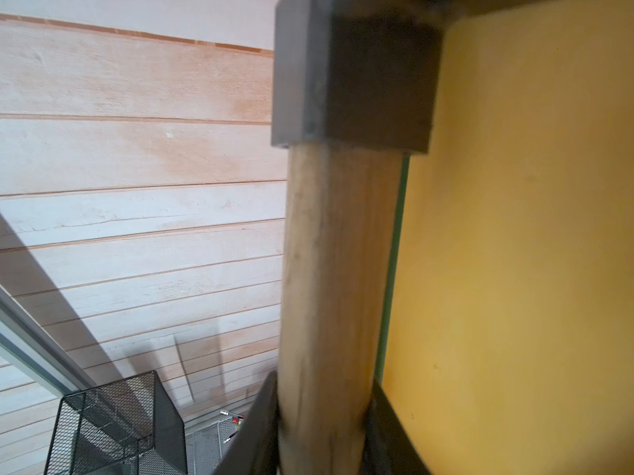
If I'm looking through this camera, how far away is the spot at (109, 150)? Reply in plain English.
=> The camera is separated from the spot at (109, 150) by 27.0 centimeters.
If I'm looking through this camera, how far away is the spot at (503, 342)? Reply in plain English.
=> The camera is separated from the spot at (503, 342) by 14.3 centimeters.
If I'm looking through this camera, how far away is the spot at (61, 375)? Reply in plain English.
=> The camera is separated from the spot at (61, 375) by 39.5 centimeters.
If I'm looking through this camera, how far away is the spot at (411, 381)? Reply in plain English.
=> The camera is separated from the spot at (411, 381) by 22.1 centimeters.
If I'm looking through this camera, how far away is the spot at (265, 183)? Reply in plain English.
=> The camera is separated from the spot at (265, 183) by 35.7 centimeters.
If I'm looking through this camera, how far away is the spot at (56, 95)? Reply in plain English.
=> The camera is separated from the spot at (56, 95) by 23.0 centimeters.
